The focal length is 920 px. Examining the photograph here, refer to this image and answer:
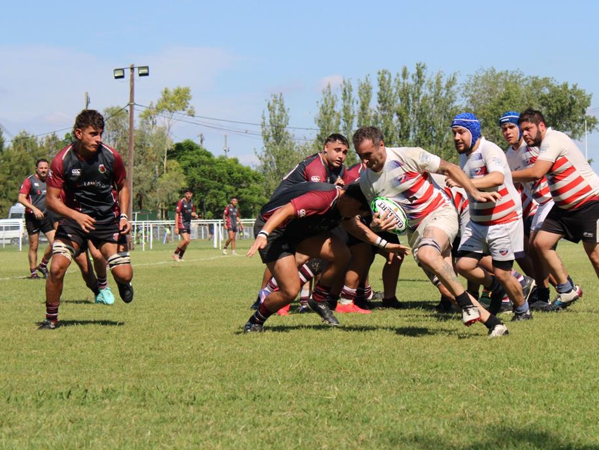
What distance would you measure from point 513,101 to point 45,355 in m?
73.9

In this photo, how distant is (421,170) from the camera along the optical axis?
8.27 metres

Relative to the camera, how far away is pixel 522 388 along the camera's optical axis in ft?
18.0

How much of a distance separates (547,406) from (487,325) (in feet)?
9.76

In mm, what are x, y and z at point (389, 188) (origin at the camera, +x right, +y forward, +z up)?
(802, 8186, 326)

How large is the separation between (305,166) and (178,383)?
4872mm

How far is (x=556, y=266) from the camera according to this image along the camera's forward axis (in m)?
10.0

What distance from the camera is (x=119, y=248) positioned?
9611 millimetres

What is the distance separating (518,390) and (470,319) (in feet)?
7.84

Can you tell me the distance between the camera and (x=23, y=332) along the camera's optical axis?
8939mm

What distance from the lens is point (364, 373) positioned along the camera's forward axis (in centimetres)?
610

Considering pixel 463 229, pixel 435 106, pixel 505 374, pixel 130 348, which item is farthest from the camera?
pixel 435 106

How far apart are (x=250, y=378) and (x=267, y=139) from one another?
5073 cm

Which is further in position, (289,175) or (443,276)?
(289,175)

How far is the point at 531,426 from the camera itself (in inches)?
176

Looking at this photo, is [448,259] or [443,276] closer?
[443,276]

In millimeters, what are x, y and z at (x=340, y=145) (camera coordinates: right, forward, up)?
(457, 10134, 874)

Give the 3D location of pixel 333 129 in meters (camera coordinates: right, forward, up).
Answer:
(2.11, 56.40, 5.86)

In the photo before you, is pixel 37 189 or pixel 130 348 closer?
pixel 130 348

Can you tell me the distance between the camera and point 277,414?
4.89 m

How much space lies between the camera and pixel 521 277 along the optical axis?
31.2 feet

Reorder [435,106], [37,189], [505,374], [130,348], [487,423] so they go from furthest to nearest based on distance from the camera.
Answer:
[435,106] > [37,189] > [130,348] > [505,374] > [487,423]

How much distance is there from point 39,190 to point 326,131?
128ft
